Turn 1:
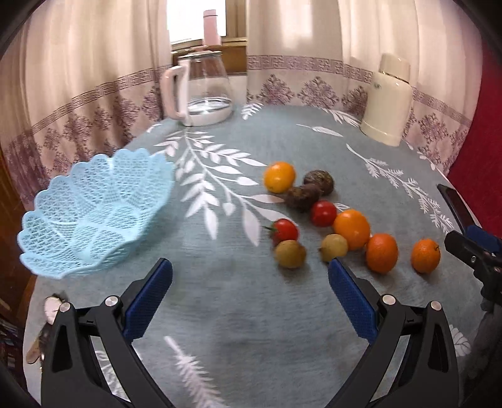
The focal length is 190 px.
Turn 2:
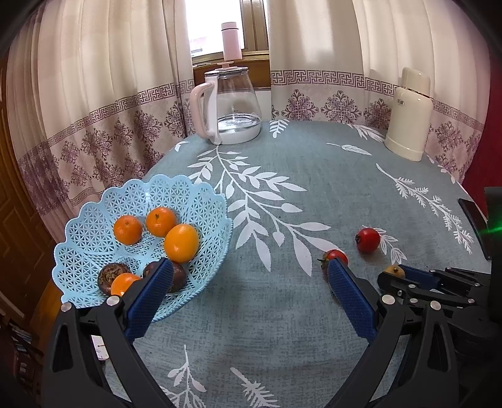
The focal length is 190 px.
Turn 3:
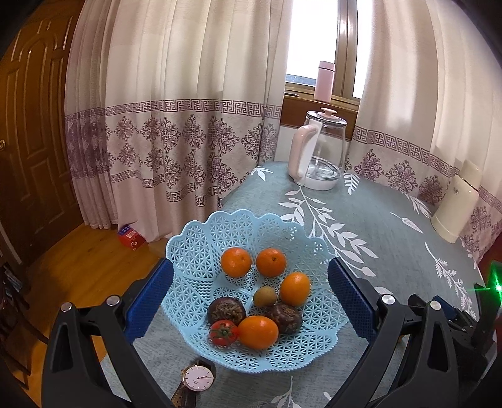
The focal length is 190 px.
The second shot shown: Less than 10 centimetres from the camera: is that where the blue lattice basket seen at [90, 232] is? No
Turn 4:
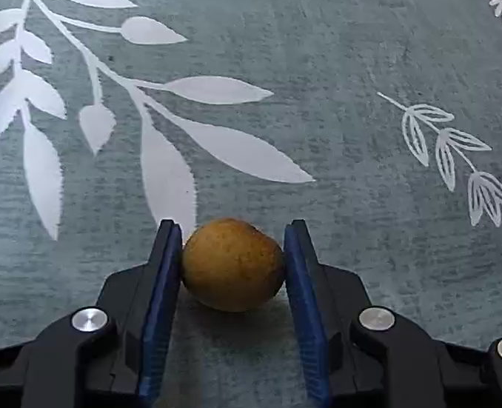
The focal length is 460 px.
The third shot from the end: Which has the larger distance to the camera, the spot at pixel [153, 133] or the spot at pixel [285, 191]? The spot at pixel [153, 133]
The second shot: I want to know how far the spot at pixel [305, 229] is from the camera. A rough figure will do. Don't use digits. Twenty-three centimetres
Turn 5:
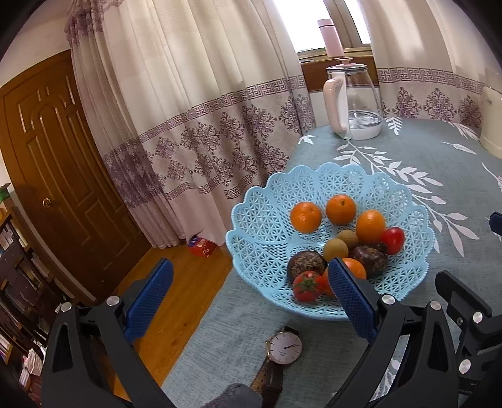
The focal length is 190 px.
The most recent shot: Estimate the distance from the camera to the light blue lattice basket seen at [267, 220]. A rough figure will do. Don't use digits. Twenty-four centimetres
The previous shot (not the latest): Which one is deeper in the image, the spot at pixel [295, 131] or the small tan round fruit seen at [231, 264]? The spot at pixel [295, 131]
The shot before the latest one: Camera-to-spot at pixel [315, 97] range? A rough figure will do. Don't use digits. Eighteen centimetres
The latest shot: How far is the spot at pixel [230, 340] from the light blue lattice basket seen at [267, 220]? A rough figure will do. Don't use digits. Fifteen centimetres
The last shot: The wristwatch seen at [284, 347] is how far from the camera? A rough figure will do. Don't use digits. Thirteen centimetres
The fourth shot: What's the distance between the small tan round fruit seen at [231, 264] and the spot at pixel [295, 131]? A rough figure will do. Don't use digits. Eight centimetres
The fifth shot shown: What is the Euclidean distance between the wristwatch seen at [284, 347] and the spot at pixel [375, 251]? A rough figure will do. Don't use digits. Twelve centimetres
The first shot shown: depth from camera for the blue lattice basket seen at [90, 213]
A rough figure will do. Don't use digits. Twenty centimetres
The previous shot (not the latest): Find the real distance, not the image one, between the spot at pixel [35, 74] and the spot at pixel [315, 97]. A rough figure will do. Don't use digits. Twelve centimetres
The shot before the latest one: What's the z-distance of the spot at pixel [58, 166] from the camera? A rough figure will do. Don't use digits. Fifteen centimetres
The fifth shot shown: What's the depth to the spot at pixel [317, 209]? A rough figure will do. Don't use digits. Twenty-two centimetres
